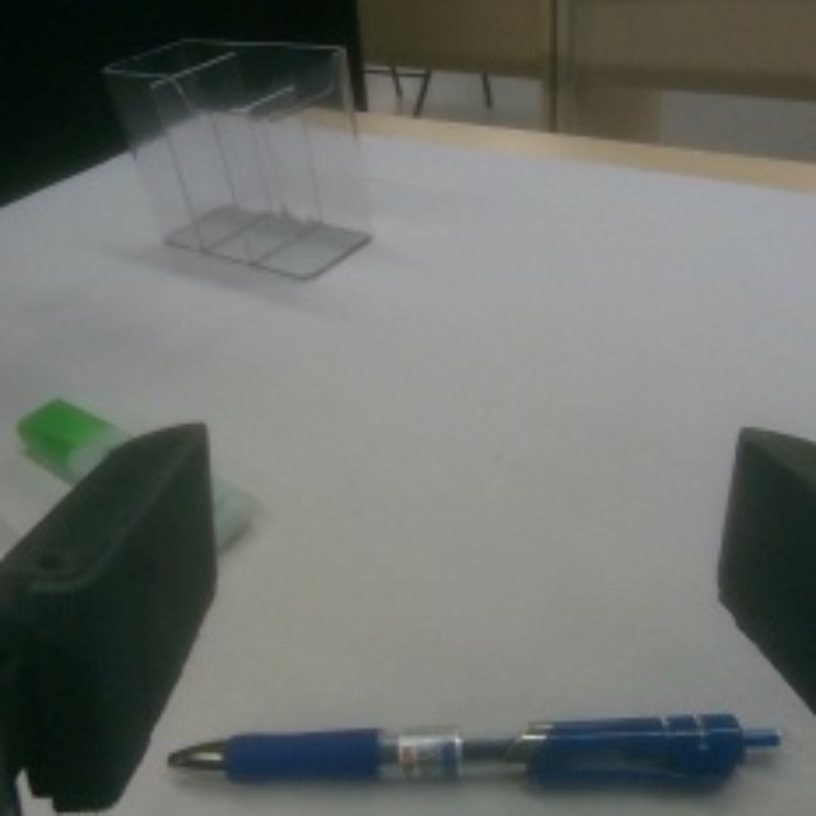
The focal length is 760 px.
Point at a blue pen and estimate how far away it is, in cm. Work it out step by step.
Position in the image: (681, 747)
Opposite edges: (169, 762), (771, 747)
Apparent size = √((771 − 169)² + (762 − 747)²) = 602 px
Real size ≈ 14.6 cm
Depth = focal length × real size / apparent size = 760 × 14.6 / 602 = 18.4 cm
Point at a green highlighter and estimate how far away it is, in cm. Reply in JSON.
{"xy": [71, 439], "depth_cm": 29.6}
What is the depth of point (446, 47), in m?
1.964
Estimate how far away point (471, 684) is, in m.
0.207
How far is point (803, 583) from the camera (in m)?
0.081
